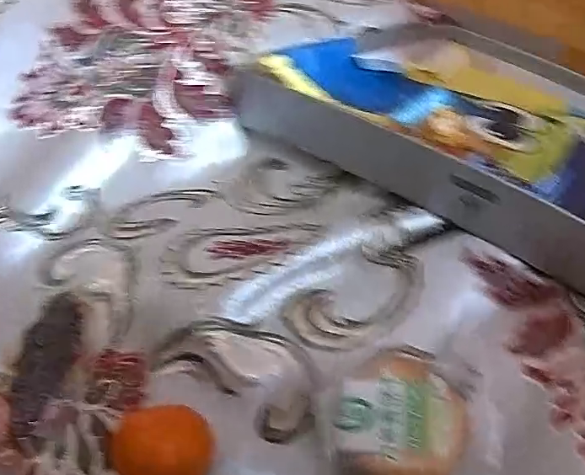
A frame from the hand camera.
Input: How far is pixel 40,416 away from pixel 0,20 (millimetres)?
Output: Around 277mm
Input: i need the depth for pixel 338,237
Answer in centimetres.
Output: Around 28.8cm
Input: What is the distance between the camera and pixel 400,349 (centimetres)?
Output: Around 24.7cm
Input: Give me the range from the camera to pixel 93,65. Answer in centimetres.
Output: Around 39.3cm
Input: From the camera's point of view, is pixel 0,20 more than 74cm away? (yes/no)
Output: No
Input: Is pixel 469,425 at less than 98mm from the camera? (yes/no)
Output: No
